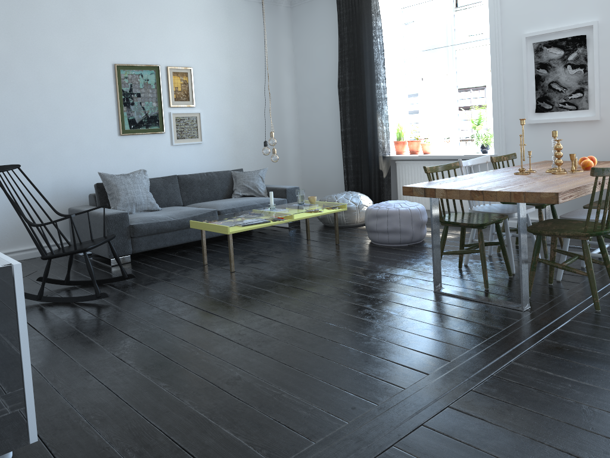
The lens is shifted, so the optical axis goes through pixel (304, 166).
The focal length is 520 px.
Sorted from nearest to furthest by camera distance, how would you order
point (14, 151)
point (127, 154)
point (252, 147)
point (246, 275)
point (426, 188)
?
1. point (426, 188)
2. point (246, 275)
3. point (14, 151)
4. point (127, 154)
5. point (252, 147)

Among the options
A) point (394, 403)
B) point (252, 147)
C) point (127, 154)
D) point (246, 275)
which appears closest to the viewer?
point (394, 403)

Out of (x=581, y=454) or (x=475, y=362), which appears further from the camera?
(x=475, y=362)

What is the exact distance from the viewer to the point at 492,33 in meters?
5.45

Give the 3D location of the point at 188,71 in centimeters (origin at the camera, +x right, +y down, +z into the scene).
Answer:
(-146, -120, 660)

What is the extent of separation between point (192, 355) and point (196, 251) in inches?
103

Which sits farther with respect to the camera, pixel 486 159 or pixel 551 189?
pixel 486 159

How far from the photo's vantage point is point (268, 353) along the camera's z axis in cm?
268

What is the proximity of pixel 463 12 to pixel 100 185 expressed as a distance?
15.0 ft

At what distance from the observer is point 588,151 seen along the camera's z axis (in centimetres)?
489

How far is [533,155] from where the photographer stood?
17.3ft

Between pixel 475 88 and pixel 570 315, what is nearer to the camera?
pixel 570 315

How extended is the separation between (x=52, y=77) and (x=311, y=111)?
3.46 metres

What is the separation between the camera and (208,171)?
22.4ft

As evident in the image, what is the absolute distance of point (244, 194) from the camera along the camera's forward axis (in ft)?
21.0

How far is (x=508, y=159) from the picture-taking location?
4.64 m

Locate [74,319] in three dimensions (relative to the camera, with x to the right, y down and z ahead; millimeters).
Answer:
(-1488, 987, 3390)

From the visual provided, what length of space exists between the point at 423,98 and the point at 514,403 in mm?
5085

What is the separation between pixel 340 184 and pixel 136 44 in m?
3.20

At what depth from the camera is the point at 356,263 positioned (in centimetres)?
438

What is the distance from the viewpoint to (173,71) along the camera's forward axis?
21.2ft

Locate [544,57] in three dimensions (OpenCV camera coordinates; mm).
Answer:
(2335, -1059, 5108)

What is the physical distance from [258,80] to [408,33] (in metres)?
2.13
